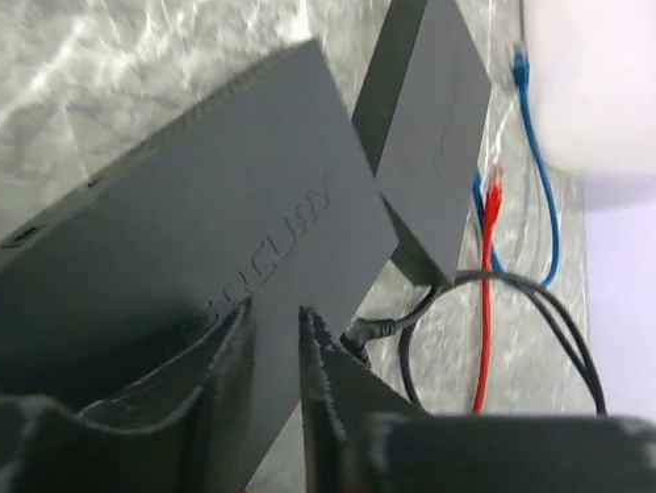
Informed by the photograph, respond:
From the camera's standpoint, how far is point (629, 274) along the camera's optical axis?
2.458ft

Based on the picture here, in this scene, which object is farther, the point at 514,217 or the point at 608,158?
the point at 608,158

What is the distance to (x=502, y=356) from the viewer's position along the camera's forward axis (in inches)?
17.23

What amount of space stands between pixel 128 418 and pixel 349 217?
15.1 cm

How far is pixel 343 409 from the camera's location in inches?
2.99

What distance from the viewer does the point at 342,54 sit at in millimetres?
260

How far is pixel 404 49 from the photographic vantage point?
0.271 m

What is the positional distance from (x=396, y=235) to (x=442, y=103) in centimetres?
9.8

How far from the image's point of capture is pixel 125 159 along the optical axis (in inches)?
5.82

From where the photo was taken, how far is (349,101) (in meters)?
0.263

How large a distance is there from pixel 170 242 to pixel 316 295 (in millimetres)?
68

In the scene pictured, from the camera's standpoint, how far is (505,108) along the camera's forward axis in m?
0.469

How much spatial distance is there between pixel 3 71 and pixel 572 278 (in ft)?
2.221

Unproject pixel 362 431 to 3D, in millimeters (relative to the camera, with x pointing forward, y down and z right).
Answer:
(33, 12, 2)

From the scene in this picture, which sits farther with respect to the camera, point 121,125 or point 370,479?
point 121,125

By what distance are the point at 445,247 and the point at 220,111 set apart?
0.170 m

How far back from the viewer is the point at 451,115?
0.302 m

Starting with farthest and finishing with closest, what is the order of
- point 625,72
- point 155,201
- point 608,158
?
point 608,158 > point 625,72 > point 155,201

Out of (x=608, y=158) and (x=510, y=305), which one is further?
(x=608, y=158)

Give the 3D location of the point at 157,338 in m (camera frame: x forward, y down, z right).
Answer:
(0.134, 0.025, -0.046)

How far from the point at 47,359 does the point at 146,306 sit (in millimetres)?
28

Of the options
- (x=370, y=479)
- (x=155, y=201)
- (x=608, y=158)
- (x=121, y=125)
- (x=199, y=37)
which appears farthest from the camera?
(x=608, y=158)

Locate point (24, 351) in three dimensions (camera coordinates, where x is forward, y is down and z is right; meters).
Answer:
(0.106, 0.023, -0.066)
